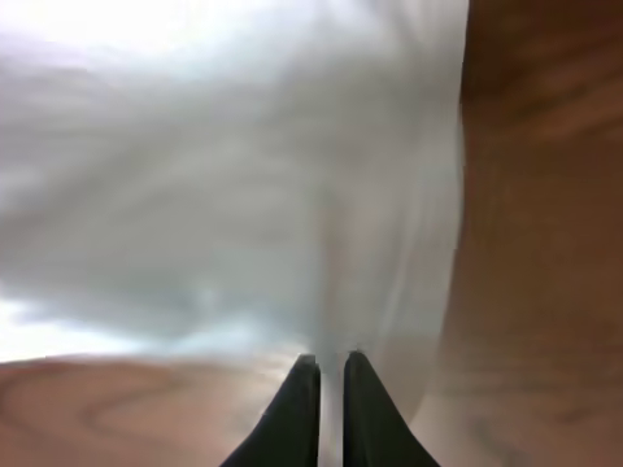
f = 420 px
Which is closer: point (258,62), point (60,335)? Point (258,62) is nearer.
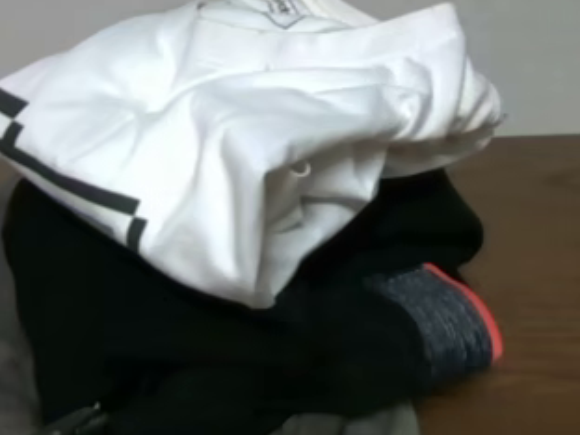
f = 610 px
Which is closer: the white T-shirt at (235,112), point (493,422)? The white T-shirt at (235,112) is nearer.
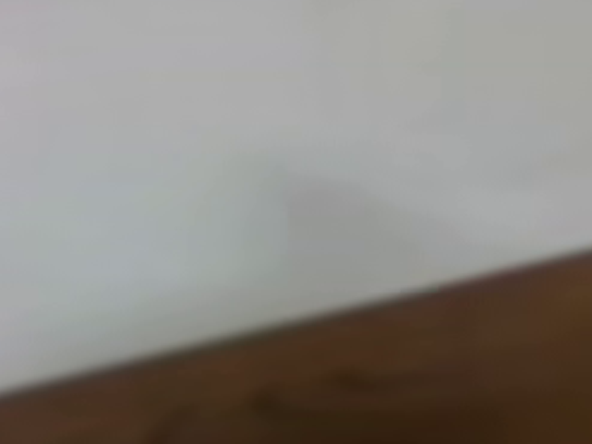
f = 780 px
Which is closer: point (142,327), point (382,32)? Point (382,32) is nearer.
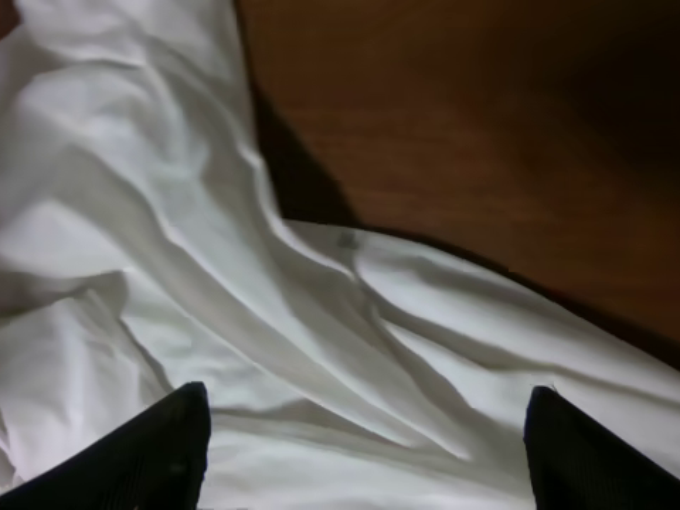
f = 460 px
Which is closer: point (645,105), point (145,208)? Point (645,105) is nearer.
